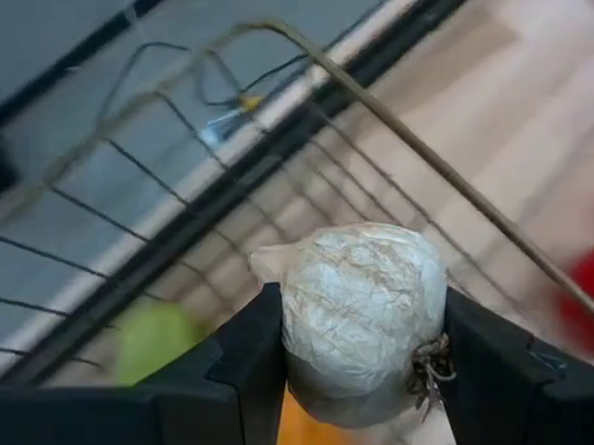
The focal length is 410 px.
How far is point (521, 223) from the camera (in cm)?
25.8
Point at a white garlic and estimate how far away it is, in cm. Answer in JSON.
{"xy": [357, 315], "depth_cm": 8.0}
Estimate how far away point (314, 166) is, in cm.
27.6
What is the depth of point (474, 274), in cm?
25.2
